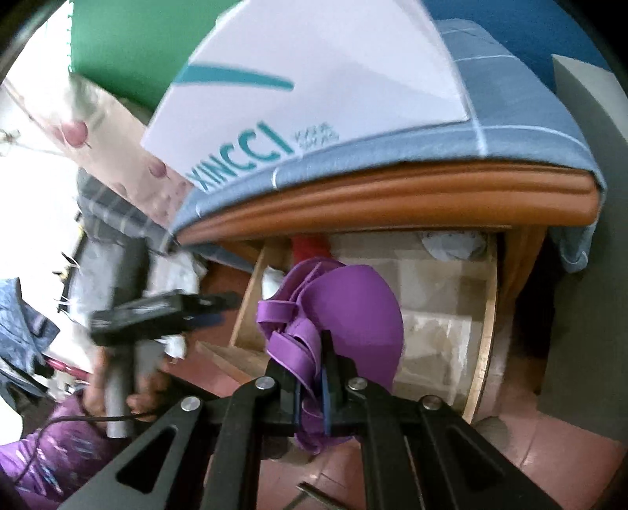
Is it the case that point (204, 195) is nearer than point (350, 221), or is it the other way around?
point (350, 221)

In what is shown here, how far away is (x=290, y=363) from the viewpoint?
0.300 feet

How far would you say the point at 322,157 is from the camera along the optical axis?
13.7cm

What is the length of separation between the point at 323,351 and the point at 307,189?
97 mm

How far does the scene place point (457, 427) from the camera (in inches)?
2.13

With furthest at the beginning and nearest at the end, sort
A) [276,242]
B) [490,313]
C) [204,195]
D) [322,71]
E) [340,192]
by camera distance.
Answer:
[276,242], [204,195], [490,313], [340,192], [322,71]

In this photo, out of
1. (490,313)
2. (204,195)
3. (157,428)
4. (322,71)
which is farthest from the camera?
(204,195)

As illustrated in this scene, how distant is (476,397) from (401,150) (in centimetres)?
20.6

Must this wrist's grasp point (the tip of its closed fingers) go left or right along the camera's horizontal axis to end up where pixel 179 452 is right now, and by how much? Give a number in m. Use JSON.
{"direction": "left", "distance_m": 0.037}

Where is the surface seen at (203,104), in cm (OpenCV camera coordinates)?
(-7.6, -11.9, 13.0)

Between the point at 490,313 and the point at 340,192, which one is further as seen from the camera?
the point at 490,313

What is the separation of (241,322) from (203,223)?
19.6cm

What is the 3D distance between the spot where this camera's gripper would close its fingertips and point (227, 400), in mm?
64

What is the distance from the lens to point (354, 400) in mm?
76

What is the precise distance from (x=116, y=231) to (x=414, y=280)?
1170 mm

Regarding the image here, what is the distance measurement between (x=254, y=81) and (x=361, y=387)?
16.4 centimetres

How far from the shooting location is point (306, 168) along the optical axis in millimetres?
139

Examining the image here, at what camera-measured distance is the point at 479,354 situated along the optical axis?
169 mm

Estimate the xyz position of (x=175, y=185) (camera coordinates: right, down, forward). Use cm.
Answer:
(-44.3, -28.2, 67.2)

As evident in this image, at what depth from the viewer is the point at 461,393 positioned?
20.8cm

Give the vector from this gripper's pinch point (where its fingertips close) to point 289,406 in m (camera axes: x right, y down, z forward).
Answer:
(-0.008, 0.010, -0.055)

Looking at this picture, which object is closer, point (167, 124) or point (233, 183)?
point (167, 124)

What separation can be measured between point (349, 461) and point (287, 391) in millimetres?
570

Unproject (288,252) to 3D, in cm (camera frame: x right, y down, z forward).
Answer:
(-4.0, -3.6, 44.7)

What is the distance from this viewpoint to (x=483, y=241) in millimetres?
227

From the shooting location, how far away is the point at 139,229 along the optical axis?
823mm

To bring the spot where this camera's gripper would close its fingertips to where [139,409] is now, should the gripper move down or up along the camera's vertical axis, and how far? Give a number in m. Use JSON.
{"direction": "down", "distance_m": 0.094}
